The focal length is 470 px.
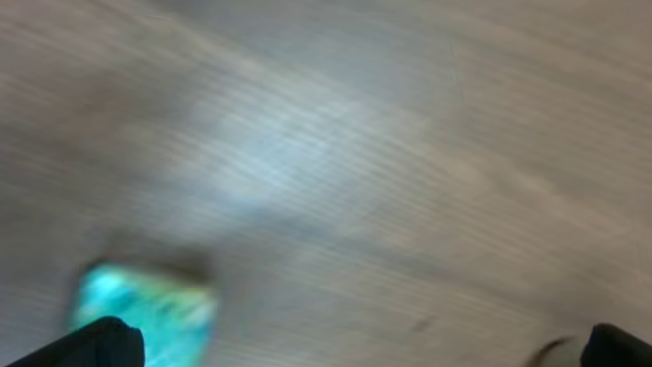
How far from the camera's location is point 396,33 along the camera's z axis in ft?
0.85

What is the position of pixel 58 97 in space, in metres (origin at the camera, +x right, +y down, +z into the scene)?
(-0.116, -0.038, 0.210)

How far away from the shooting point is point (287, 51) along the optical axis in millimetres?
240

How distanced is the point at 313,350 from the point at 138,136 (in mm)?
139

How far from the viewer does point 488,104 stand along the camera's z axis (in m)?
0.28

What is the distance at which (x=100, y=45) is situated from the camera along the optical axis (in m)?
0.21

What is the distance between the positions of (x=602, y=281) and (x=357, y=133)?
0.21 meters

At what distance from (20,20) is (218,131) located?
0.09m

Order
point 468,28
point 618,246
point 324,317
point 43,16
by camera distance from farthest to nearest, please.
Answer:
point 618,246 > point 468,28 > point 324,317 > point 43,16

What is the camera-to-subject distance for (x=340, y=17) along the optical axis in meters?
0.25

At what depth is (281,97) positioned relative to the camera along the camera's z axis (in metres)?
0.24

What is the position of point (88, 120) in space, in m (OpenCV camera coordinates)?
(-0.105, -0.028, 0.213)

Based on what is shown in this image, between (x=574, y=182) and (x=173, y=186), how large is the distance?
251mm

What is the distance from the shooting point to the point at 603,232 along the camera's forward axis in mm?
312

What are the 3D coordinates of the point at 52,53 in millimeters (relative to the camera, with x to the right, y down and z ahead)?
(-118, -56, 208)

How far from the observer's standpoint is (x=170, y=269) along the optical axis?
0.23m

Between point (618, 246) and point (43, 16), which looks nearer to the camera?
point (43, 16)

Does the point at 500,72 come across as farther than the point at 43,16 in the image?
Yes

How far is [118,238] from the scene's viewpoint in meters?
0.22

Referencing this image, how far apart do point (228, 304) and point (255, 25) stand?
0.14 metres

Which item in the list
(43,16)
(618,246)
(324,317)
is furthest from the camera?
(618,246)

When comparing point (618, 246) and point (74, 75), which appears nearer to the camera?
point (74, 75)

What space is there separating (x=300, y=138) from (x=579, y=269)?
0.21 metres
